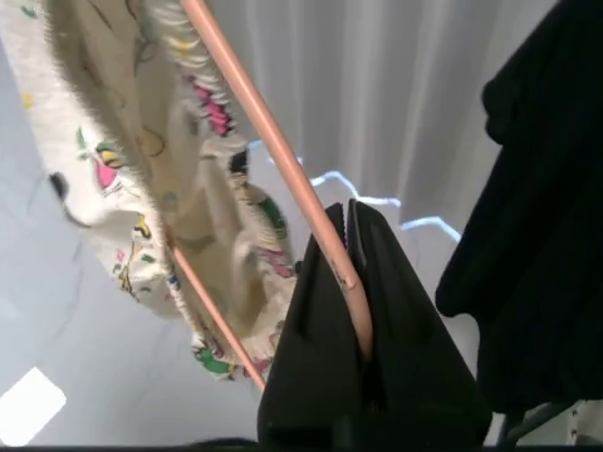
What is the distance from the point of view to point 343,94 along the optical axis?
131.4 cm

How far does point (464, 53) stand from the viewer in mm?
988

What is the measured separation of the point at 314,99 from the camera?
53.65 inches

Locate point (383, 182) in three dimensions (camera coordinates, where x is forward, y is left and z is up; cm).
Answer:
(146.3, -29.6, 15.6)

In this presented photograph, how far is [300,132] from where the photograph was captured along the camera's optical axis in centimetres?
150.3

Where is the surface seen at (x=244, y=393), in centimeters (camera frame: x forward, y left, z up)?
(110.5, 15.4, -45.3)

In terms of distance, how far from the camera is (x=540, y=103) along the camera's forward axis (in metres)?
0.497

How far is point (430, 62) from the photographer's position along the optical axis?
105.5 cm

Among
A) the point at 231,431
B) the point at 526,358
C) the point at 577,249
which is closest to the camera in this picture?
the point at 577,249

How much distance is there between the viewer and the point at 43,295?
4.347 feet

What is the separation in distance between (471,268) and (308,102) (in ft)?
2.845

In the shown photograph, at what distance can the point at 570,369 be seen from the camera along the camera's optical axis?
0.504m

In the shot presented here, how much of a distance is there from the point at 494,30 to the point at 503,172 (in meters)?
0.519

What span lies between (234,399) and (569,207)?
93.6 centimetres

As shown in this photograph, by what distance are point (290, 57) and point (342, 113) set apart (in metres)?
0.245

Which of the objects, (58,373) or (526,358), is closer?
(526,358)

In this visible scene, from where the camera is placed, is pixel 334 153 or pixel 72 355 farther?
pixel 334 153

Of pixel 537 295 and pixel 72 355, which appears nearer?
pixel 537 295

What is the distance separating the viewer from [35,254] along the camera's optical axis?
1.427m

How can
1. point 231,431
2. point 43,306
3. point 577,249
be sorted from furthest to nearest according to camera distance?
point 43,306
point 231,431
point 577,249

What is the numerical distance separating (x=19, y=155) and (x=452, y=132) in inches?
68.41

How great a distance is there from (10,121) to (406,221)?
1837 millimetres

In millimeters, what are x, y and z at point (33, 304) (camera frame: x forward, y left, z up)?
(1301, 847, -248)
